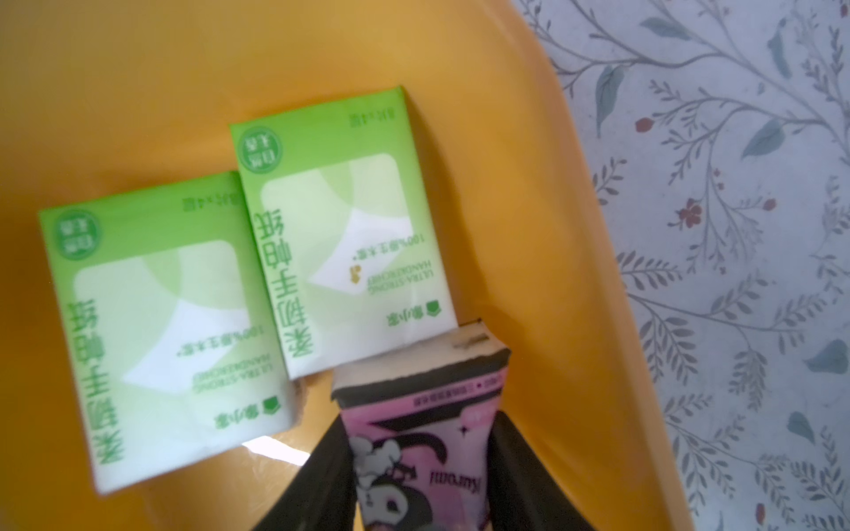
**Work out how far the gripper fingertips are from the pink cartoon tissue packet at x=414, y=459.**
I'd put it at 2.3 centimeters.

